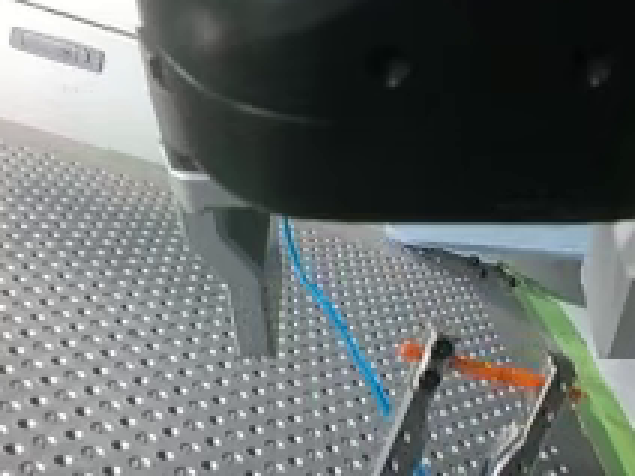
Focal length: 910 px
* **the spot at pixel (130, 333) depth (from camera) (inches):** 20
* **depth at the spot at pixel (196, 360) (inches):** 20
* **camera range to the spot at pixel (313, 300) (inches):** 25
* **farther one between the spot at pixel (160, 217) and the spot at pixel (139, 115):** spot at pixel (139, 115)
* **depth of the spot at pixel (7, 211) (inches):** 24
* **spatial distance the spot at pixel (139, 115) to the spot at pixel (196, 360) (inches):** 32
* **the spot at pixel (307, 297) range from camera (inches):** 25
